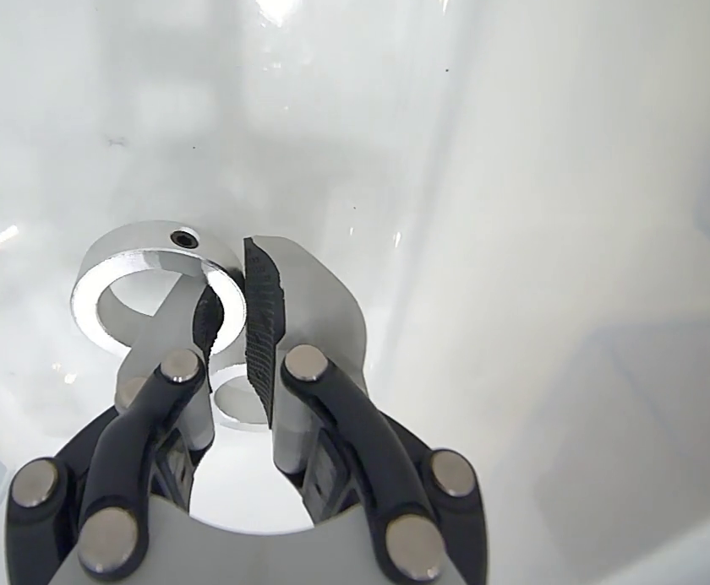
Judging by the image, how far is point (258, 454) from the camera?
8.70 inches

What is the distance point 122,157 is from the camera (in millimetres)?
99

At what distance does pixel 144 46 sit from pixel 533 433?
0.235 metres

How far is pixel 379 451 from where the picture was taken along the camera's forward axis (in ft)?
0.244

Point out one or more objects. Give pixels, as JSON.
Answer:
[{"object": "silver metal ring", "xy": [118, 274]}]

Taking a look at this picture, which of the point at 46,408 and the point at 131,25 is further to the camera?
the point at 46,408

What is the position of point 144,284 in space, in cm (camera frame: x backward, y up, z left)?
(-12.4, 0.2, 7.0)

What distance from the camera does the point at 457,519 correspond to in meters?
0.072

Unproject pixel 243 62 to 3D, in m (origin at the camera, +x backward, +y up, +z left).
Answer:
(-0.090, 0.055, 0.026)

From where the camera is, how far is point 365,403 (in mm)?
82

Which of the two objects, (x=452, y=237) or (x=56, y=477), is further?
(x=452, y=237)

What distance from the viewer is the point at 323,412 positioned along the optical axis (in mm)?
80

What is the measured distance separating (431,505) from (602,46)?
11.1cm

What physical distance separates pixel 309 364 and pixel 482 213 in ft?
0.254

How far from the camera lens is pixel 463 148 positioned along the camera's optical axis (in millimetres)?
116

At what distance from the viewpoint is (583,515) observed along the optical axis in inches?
7.46

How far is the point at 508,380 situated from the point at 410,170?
121mm

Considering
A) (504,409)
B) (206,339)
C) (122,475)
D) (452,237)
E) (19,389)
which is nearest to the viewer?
(122,475)
